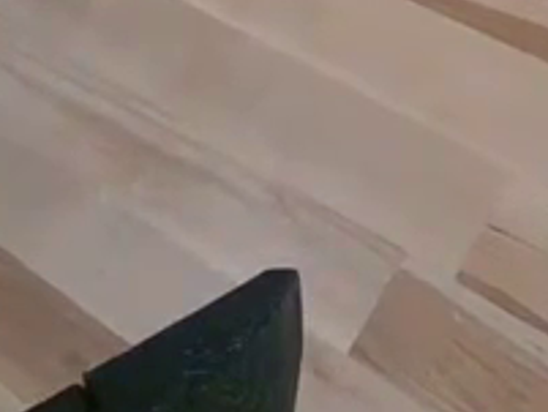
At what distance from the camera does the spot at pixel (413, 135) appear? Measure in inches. It's about 13.7 inches away.
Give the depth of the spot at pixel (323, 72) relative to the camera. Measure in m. I'd say 0.375 metres.
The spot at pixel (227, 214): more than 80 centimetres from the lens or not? nope
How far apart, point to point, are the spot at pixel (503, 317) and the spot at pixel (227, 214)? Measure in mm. I get 125 millimetres.
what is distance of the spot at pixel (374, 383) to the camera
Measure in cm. Close to 33.1 centimetres.
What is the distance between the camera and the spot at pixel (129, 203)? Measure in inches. It's 15.9 inches away.
